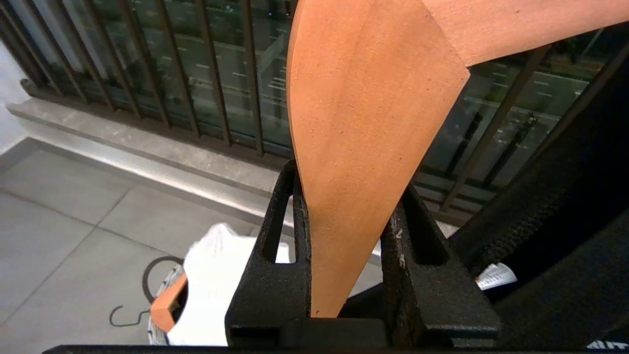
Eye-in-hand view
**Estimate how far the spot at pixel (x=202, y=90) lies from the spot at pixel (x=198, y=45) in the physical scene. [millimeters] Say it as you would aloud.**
one hundred sixty-two millimetres

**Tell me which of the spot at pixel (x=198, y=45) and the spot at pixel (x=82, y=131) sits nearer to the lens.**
the spot at pixel (x=198, y=45)

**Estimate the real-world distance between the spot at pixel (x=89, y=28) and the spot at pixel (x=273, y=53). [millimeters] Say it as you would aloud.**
six hundred twenty-seven millimetres

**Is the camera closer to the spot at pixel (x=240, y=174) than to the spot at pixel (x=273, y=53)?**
no

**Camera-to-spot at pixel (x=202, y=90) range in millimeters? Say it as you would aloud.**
one thousand nineteen millimetres

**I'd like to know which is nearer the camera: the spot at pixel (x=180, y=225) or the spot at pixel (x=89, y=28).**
the spot at pixel (x=89, y=28)

